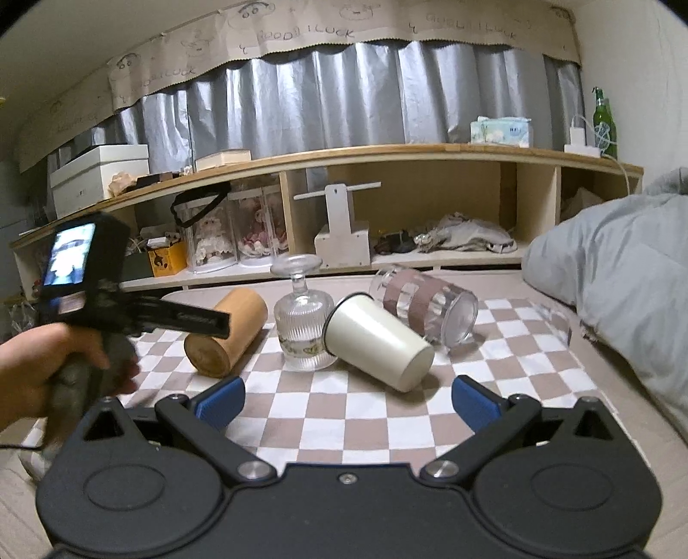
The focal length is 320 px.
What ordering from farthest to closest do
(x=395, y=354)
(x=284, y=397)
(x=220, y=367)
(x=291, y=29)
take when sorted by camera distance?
(x=291, y=29) > (x=220, y=367) > (x=284, y=397) > (x=395, y=354)

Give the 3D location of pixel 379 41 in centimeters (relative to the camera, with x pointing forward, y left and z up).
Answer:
(80.5, -9.2, 84.4)

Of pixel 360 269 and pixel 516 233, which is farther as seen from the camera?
pixel 516 233

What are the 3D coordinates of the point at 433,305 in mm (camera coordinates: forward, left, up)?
(361, -94, -8)

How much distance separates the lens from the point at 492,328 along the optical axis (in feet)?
1.344

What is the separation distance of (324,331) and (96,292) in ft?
0.783

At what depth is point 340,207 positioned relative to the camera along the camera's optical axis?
73.4 cm

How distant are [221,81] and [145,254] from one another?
2.163 ft

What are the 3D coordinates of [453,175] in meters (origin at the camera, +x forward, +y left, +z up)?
(0.929, -0.321, 0.390)

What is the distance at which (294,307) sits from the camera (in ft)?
1.206

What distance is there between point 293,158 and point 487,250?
0.559 m

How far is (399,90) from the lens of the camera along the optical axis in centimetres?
88.5

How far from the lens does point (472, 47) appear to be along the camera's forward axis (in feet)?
2.591

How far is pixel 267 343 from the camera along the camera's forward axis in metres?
0.436

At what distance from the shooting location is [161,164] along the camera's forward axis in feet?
3.209

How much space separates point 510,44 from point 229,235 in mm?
1155

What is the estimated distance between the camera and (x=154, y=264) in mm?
893

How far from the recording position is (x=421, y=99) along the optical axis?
88.8 cm

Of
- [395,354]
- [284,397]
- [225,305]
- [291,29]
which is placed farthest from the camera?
[291,29]

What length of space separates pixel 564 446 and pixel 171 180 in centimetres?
92.2

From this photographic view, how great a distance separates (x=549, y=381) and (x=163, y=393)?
1.517 ft

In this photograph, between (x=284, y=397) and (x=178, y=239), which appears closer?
(x=284, y=397)

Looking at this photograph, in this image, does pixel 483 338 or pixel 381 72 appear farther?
pixel 381 72
